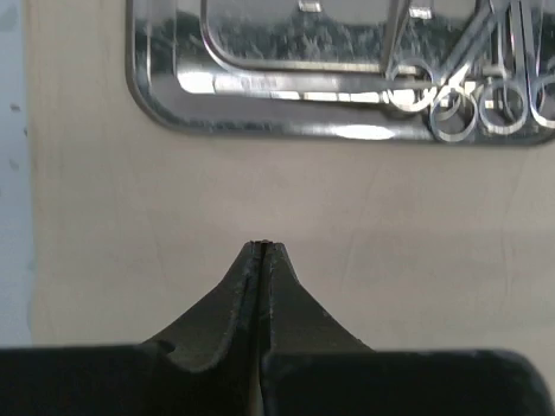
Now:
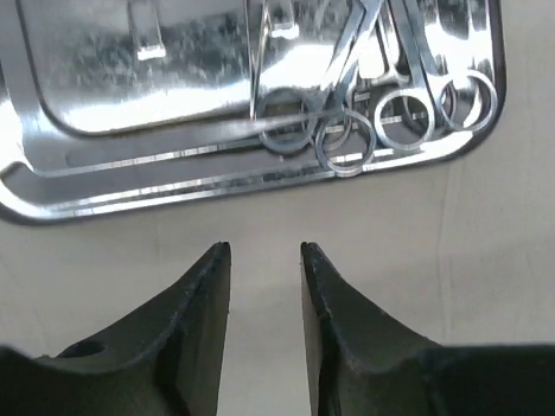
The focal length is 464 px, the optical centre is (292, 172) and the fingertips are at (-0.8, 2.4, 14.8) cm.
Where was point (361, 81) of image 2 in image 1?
[474, 68]
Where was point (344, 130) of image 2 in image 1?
[453, 105]
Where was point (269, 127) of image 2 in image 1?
[396, 88]
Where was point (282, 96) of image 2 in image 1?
[410, 66]
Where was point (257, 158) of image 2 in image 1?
[374, 114]
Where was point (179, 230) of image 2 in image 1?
[296, 159]
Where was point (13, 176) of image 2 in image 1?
[162, 85]
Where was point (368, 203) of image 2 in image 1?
[458, 169]
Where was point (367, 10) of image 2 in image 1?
[492, 10]
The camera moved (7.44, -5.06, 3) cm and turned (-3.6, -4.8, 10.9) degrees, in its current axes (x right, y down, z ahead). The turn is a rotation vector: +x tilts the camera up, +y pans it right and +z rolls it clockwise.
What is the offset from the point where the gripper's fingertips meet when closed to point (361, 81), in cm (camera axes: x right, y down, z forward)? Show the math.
In image 1: (474, 68)
Lens distortion: small
Without the rotation = (474, 68) rotated by (3.6, 4.8, -10.9) degrees = (497, -6)
Disparity in x = 497 - 361 = 136 px
Pixels from centre = 497 - 292 = 205 px
Depth = (focal length * move right - pixels from centre * move ahead) / disparity = (464 * 7.44 - 205 * 3) / 136 = (3452.16 - 615) / 136 = 2837.16 / 136 = 20.9 cm
Right of the camera = (x - centre x) * depth / focal length = (361 - 292) * 20.9 / 464 = 3.1 cm
Down from the camera = (y - centre y) * depth / focal length = (81 - 172) * 20.9 / 464 = -4.1 cm
Offset = (right, down, depth) - fingertips = (3.1, -4.1, 20.9) - (-0.8, 2.4, 14.8) = (3.9, -6.5, 6.1) cm
Between the fingers? no
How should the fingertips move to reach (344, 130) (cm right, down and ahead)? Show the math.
In image 1: (453, 105)
Lens distortion: small
Without the rotation = (453, 105) rotated by (3.6, 4.8, -10.9) degrees = (481, 38)
Disparity in x = 481 - 344 = 137 px
Pixels from centre = 481 - 292 = 189 px
Depth = (focal length * move right - pixels from centre * move ahead) / disparity = (464 * 7.44 - 189 * 3) / 137 = (3452.16 - 567) / 137 = 2885.16 / 137 = 21.1 cm
Right of the camera = (x - centre x) * depth / focal length = (344 - 292) * 21.1 / 464 = 2.4 cm
Down from the camera = (y - centre y) * depth / focal length = (130 - 172) * 21.1 / 464 = -1.9 cm
Offset = (right, down, depth) - fingertips = (2.4, -1.9, 21.1) - (-0.8, 2.4, 14.8) = (3.2, -4.3, 6.3) cm
Between the fingers? no
